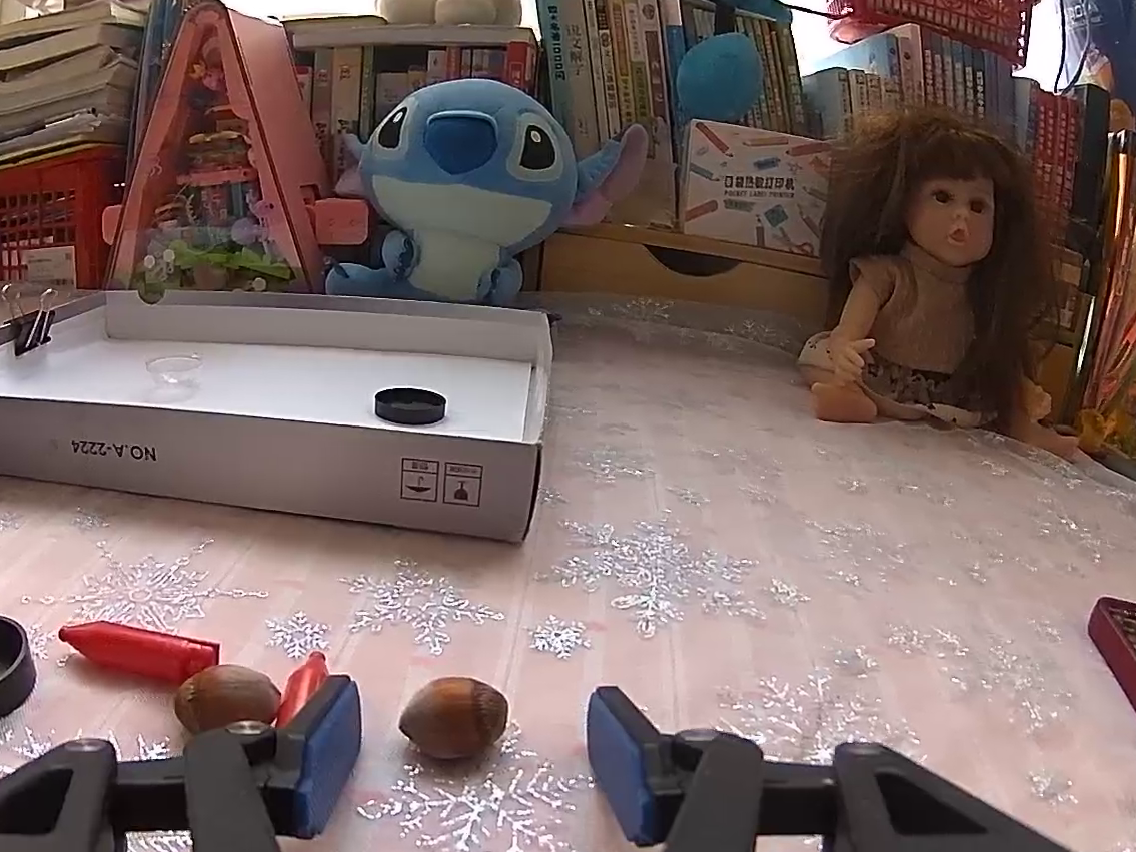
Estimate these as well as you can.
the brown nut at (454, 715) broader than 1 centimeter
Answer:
Yes
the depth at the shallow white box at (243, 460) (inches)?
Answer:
9.5 inches
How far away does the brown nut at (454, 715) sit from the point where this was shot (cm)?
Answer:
15.5 centimeters
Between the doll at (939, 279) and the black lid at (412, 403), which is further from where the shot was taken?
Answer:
The doll
